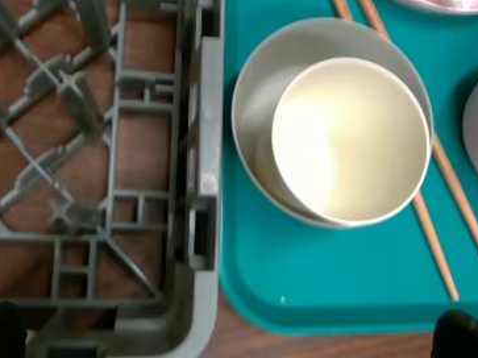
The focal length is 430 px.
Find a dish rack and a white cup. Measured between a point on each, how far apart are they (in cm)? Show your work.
Dish rack: at (116, 337), depth ≈ 18.2 cm
White cup: at (344, 145), depth ≈ 19.7 cm
Difference across the image ≈ 13.1 cm
Depth difference = 19.7 - 18.2 = 1.5 cm
Distance = sqrt(difference across the image^2 + depth difference^2) = sqrt(13.1^2 + 1.5^2) = 13.2 cm
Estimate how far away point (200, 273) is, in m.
0.164
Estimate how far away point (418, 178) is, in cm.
19.7
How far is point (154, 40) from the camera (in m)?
0.274
